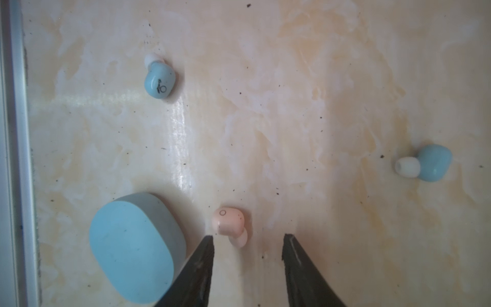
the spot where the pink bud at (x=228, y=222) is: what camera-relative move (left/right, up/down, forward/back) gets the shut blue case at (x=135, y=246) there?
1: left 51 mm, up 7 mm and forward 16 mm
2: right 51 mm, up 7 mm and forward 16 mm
2
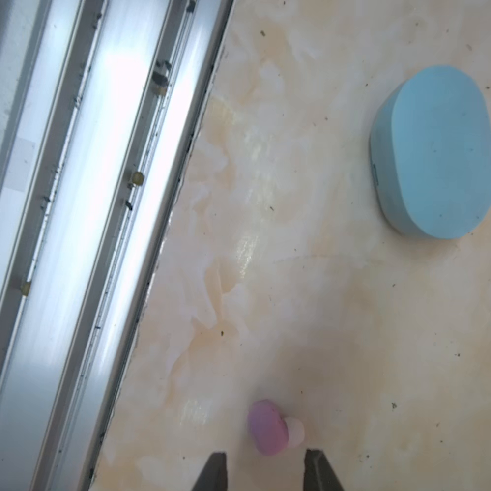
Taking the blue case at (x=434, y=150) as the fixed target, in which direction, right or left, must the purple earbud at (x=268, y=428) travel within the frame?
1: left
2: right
2
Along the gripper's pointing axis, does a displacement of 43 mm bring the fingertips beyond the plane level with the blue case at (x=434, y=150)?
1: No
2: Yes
1
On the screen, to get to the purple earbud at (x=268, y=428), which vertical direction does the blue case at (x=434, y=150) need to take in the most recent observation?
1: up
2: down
2
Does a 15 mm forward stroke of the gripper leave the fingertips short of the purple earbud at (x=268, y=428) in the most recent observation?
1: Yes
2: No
1
